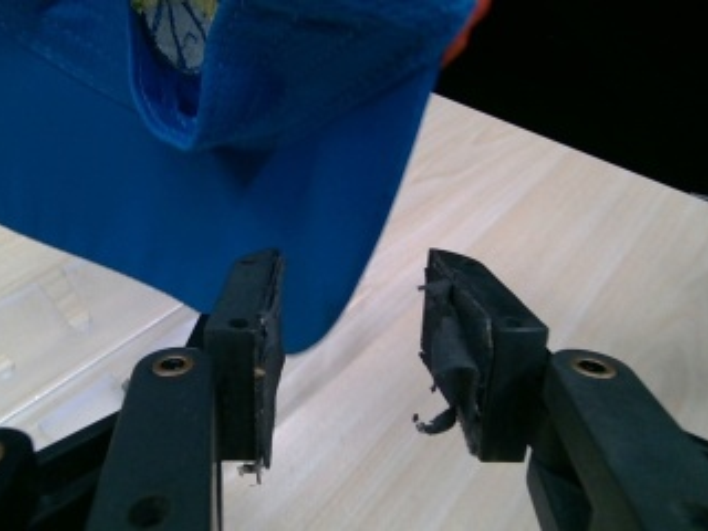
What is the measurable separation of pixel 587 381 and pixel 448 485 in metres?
0.174

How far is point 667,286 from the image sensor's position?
0.329 m

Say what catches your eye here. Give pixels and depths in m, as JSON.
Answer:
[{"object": "blue cap", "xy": [122, 189], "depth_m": 0.157}]

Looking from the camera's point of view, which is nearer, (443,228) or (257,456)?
(257,456)

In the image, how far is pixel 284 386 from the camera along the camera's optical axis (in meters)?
0.250

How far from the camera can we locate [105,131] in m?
0.146

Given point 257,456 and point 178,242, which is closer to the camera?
point 257,456

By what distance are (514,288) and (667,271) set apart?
111 millimetres

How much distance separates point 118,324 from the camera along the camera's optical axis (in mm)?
250

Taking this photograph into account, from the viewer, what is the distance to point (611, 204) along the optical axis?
0.388m

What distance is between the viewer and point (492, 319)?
0.264 feet

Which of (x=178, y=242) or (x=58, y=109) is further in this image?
(x=178, y=242)

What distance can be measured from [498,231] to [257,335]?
1.000 feet

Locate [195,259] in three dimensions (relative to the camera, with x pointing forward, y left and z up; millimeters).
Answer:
(169, 57, 2)

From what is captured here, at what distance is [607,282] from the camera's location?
12.86 inches

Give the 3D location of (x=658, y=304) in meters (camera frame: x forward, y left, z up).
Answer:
(0.317, -0.190, -0.024)

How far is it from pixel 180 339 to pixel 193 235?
11.8 centimetres

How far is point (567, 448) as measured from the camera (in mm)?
67
